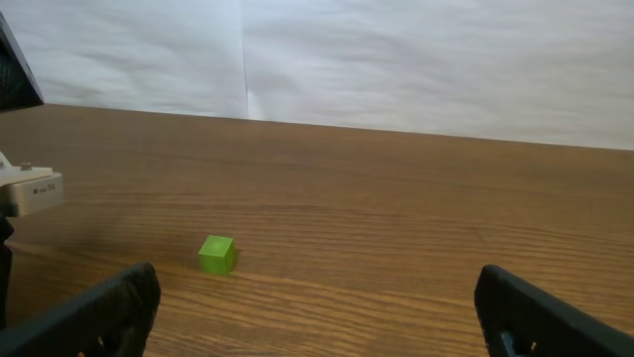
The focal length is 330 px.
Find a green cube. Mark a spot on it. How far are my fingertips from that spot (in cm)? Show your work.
Where the fingertips would meet: pixel (316, 281), depth ~ 9.9 cm
Green cube: pixel (216, 252), depth ~ 30.6 cm
Ahead = object depth - fingertip depth = 30.6 - 9.9 = 20.7 cm
Right of the fingertips ~ -9.4 cm
Down from the fingertips ~ 3.6 cm
Total distance = sqrt(ahead**2 + right**2 + down**2) = sqrt(20.7**2 + (-9.4)**2 + 3.6**2) = 23.0 cm
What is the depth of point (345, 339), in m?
0.26
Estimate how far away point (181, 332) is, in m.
0.26
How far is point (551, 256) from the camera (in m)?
0.35
